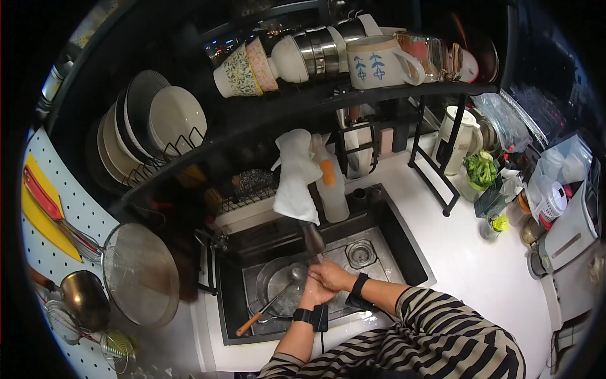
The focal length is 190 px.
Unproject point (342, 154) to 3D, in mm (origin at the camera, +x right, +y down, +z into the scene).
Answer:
(78, -141, 579)

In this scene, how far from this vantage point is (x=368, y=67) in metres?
0.222

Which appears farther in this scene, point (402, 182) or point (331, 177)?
point (402, 182)

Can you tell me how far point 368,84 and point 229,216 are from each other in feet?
2.466

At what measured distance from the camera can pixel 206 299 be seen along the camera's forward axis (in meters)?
0.575

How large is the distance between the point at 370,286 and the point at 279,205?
0.875 ft

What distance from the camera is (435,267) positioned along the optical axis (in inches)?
20.30

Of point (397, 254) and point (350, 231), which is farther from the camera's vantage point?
point (350, 231)

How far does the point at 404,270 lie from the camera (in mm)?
673

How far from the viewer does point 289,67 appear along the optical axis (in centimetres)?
29.6

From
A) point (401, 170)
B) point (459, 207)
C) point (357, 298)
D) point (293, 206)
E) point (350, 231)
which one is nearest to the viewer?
point (293, 206)

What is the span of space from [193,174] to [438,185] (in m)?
0.869

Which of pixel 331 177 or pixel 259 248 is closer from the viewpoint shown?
pixel 331 177

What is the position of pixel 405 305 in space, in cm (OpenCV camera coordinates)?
(17.0, 20.1, 30.7)

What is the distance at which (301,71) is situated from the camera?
302 mm

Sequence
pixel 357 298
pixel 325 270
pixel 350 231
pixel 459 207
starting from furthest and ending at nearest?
1. pixel 350 231
2. pixel 459 207
3. pixel 325 270
4. pixel 357 298

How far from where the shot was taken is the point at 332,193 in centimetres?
54.7

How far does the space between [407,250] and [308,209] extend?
0.464 m

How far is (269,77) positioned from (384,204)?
60.2cm

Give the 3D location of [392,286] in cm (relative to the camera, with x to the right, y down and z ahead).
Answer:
(16.0, 18.1, 36.0)

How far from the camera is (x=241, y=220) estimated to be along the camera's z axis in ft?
2.607

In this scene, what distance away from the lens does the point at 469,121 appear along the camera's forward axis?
507 millimetres

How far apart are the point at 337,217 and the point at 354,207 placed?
8.7 centimetres
